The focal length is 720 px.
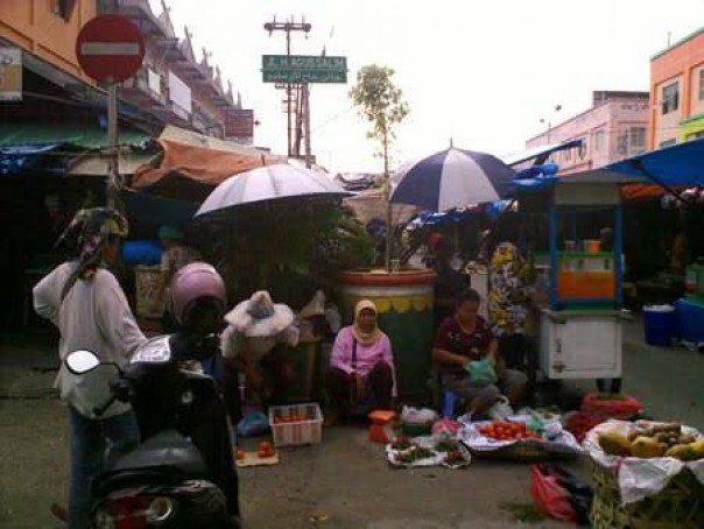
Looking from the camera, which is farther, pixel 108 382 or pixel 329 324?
pixel 329 324

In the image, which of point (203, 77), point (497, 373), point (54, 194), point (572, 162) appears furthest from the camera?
point (572, 162)

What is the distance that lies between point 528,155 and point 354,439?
520cm

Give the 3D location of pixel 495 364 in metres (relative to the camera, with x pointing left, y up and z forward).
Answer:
(-1.24, -0.86, 6.20)

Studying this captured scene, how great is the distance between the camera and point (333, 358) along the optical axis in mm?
6176

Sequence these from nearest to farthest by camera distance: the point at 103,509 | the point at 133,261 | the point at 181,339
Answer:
the point at 103,509, the point at 181,339, the point at 133,261

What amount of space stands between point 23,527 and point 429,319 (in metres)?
3.91

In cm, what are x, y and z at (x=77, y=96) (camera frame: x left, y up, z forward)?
(368, 226, 964)

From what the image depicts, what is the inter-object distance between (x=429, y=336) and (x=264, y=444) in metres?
2.08

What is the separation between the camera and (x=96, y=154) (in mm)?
8469

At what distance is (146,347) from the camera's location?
3016mm

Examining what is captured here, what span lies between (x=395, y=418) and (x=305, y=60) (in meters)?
9.46

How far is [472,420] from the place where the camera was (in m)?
5.84

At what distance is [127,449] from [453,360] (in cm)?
329

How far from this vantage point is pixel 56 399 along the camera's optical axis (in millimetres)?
6734

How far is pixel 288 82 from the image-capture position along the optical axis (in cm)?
1385

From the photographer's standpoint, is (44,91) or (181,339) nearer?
(181,339)

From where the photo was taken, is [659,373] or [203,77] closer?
[659,373]

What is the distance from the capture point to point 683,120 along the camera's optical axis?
27.2m

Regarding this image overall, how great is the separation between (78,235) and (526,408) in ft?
13.8

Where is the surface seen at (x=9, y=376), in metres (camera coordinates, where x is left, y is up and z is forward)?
(3.54, -1.16, 7.43)

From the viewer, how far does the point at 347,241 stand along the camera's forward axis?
7223 mm

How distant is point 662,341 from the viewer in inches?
390
